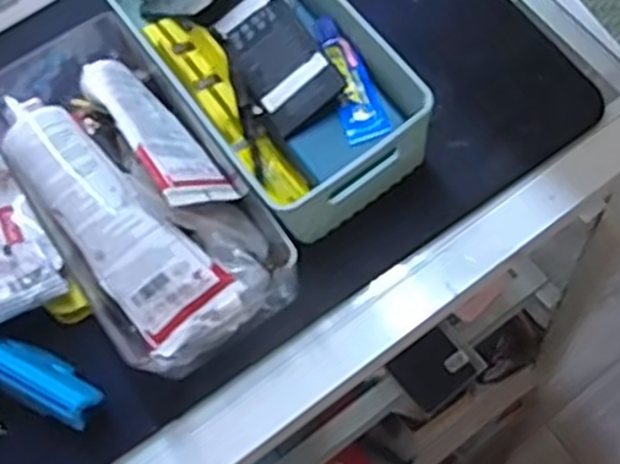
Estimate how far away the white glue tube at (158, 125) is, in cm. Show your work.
Edge pixels: (94, 62), (208, 203)
True span ≈ 10.2 cm
Span in the image = √((208 − 94)² + (203 − 62)²) = 181 px
Focal length ≈ 790 px
Distance = focal length × true span ÷ span in the image = 790 × 10.2 ÷ 181 = 44.5 cm
